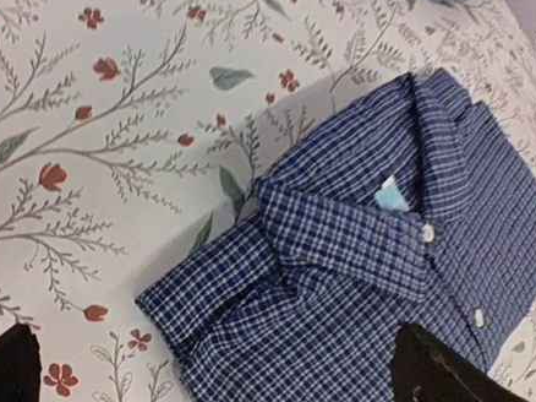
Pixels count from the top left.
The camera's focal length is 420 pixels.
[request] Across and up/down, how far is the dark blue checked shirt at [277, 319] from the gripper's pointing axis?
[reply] right 30 millimetres, then down 76 millimetres
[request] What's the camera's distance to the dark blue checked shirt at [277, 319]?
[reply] 194 millimetres
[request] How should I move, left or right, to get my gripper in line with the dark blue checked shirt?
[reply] right
